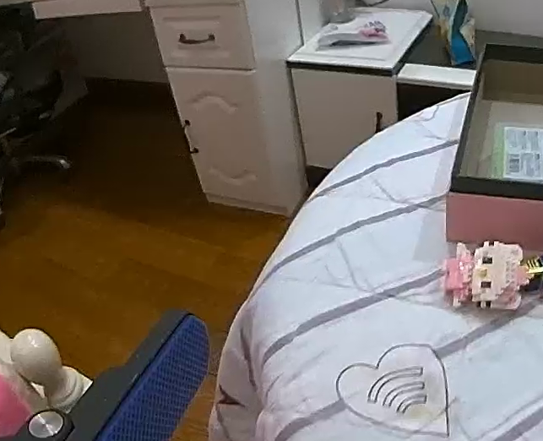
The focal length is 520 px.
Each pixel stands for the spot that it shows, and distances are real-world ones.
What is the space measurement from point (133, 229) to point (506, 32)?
1287 millimetres

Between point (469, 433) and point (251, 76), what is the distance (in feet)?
3.63

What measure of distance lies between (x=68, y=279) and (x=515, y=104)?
1387mm

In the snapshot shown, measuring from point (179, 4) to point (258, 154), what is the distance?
1.477 ft

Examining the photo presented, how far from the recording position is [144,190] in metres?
1.77

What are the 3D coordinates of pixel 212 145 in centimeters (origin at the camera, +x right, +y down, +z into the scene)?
(-17.1, -20.6, 146.5)

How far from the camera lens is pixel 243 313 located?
39.2 centimetres

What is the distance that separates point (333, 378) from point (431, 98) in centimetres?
105.0

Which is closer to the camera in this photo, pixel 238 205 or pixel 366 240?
pixel 366 240

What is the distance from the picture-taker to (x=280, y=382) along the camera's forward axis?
31.1cm

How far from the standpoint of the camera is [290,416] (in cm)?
29.3

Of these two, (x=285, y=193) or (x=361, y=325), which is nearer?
(x=361, y=325)

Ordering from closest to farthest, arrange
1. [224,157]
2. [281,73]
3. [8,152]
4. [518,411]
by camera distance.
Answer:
[518,411] < [281,73] < [224,157] < [8,152]

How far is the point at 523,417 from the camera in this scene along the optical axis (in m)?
0.25

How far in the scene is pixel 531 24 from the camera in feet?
4.20

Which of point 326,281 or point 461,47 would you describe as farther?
point 461,47

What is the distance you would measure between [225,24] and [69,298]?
2.882ft

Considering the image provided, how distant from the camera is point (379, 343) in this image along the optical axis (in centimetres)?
31.2

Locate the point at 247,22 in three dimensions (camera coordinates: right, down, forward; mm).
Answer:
(-70, -453, 1156)

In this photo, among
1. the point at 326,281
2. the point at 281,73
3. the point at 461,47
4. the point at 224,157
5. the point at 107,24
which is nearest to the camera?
the point at 326,281

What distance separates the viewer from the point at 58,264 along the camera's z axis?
1.56 m

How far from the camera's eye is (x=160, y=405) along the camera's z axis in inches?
3.82

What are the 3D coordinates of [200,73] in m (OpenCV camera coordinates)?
(-0.194, -0.367, 1.305)
